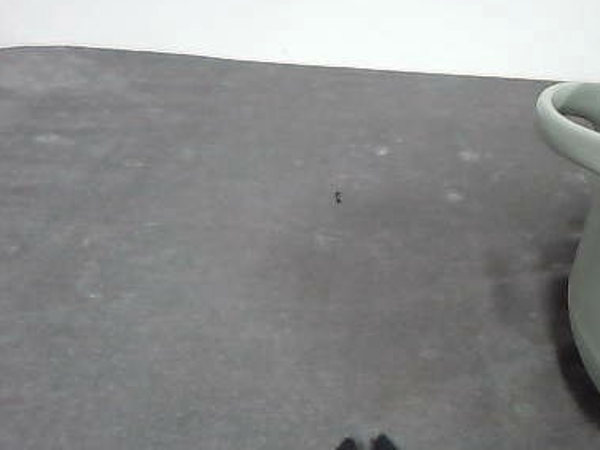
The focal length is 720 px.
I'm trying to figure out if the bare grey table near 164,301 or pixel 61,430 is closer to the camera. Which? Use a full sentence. Between the bare grey table near 164,301 and pixel 61,430, the lens is nearest to pixel 61,430.
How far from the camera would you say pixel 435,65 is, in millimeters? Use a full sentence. In this image, the depth of pixel 435,65 is roughly 728 mm.
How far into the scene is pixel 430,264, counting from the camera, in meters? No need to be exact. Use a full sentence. Pixel 430,264 appears at a camera distance of 0.40 m.
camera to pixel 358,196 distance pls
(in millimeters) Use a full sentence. Pixel 358,196 has a depth from the camera of 481 mm.
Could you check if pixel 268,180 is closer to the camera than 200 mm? no
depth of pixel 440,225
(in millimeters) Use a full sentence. Looking through the camera, pixel 440,225 is about 447 mm away.
